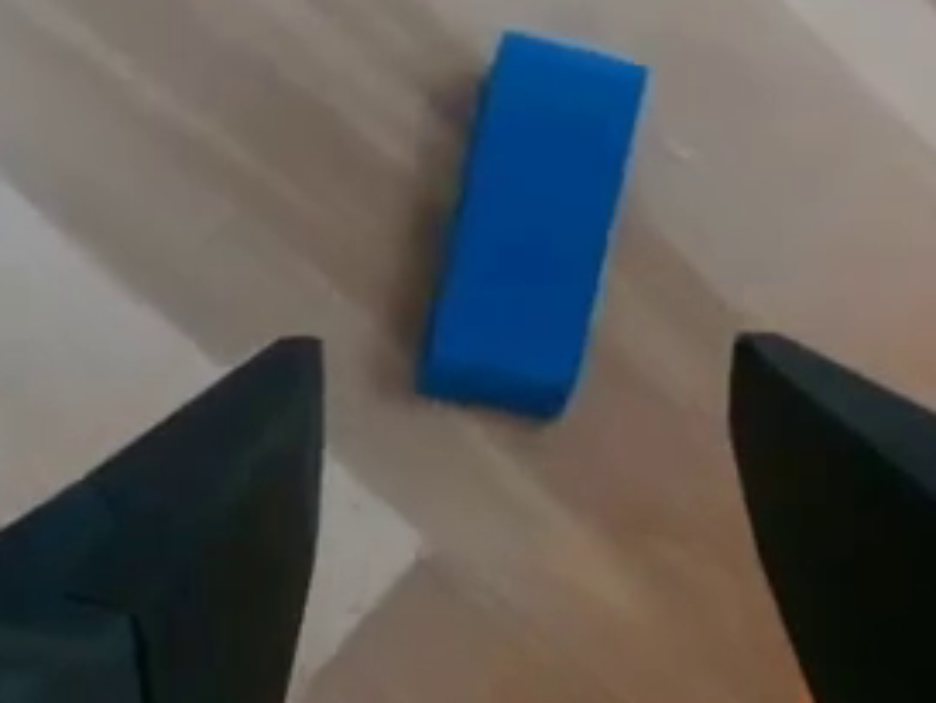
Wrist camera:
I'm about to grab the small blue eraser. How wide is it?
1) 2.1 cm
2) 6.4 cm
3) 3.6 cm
1
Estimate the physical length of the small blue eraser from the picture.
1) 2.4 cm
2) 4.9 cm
2
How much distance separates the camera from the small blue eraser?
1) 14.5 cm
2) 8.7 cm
1
